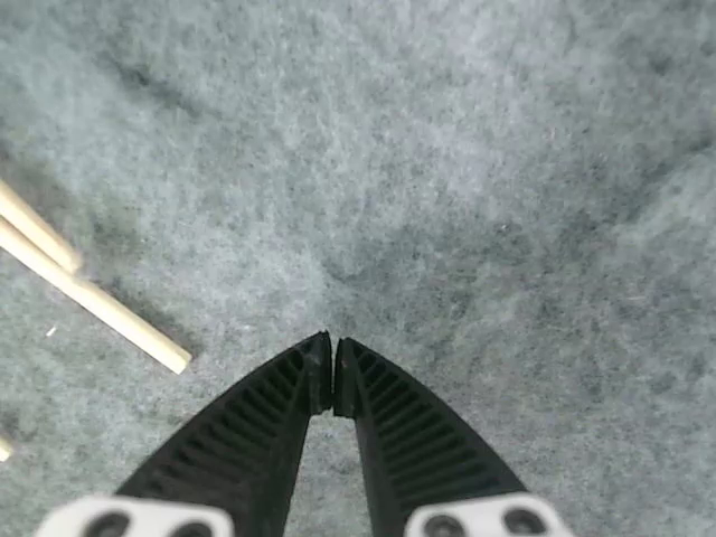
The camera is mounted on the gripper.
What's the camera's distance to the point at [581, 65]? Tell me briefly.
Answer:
Approximately 118mm.
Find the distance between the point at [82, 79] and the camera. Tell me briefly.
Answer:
115mm.
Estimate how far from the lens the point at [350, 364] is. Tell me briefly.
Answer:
That's 113mm.
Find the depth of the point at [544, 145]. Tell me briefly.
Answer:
I'd say 122mm.
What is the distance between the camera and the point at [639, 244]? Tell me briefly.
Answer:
It's roughly 127mm from the lens.
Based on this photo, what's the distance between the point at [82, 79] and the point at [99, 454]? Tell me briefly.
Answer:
Estimated: 95mm.
